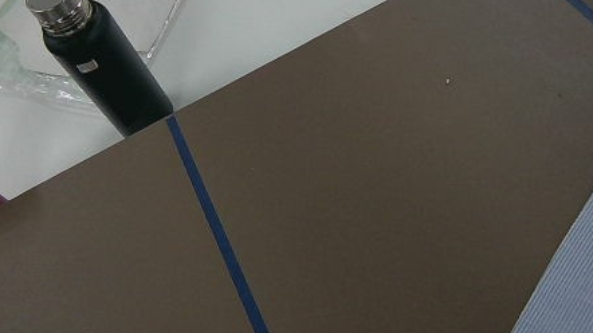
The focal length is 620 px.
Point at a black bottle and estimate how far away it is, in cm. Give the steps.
Position in the image: (83, 36)
Endpoints: (70, 73), (123, 33)
Apparent span = sqrt((123 - 70)^2 + (73 - 33)^2) = 66 px
True span: about 6.5 cm
Depth = focal length * true span / apparent span = 620 * 6.5 / 66 = 61.1 cm
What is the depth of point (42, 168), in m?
0.762
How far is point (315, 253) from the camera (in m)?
0.521
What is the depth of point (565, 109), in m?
0.544
